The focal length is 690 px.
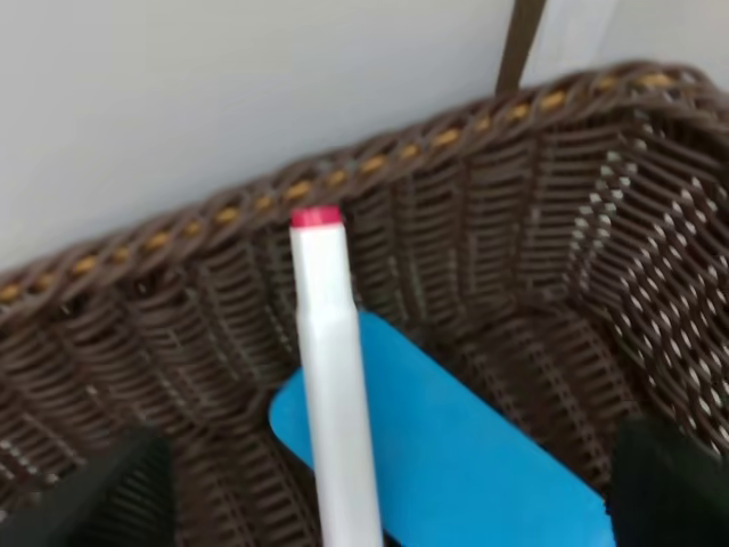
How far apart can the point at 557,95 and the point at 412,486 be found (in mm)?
127

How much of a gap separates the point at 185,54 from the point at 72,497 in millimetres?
137

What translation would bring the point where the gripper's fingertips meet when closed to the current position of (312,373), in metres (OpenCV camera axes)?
(-0.020, -0.004, 0.070)

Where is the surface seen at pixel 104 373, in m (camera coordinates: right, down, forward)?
(-0.082, 0.029, 0.215)

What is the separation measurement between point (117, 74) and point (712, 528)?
6.99 inches

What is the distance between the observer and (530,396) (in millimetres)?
256

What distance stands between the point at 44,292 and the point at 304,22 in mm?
104

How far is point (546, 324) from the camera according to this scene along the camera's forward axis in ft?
0.877

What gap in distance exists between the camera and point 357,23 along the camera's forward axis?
20.8cm

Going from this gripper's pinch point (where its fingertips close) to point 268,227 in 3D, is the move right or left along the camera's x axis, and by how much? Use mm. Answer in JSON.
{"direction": "left", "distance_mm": 32}

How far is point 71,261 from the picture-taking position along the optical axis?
0.615 ft

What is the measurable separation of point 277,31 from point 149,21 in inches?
1.39

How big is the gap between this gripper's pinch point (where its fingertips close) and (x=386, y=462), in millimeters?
94

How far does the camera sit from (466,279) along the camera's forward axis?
25.1 centimetres

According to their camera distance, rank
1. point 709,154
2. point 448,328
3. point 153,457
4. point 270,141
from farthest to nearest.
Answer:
point 448,328 > point 270,141 > point 709,154 > point 153,457

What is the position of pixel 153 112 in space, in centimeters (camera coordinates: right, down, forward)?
(-6.5, -5.0, 20.8)

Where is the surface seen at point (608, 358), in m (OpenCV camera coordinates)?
(0.089, 0.030, 0.261)

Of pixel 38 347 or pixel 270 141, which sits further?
pixel 270 141

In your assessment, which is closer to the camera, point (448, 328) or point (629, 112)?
point (629, 112)

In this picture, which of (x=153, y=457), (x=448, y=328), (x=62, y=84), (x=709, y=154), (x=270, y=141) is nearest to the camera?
(x=153, y=457)

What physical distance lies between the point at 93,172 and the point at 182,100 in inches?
1.51

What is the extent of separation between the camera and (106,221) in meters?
0.239

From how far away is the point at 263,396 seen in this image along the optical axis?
250 millimetres

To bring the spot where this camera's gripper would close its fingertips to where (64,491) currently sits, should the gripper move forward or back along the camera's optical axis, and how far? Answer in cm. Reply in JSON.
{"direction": "back", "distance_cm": 2.8}

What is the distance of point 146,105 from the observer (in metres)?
0.205

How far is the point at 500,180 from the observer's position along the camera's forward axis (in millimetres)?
220

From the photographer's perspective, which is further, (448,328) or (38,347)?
(448,328)
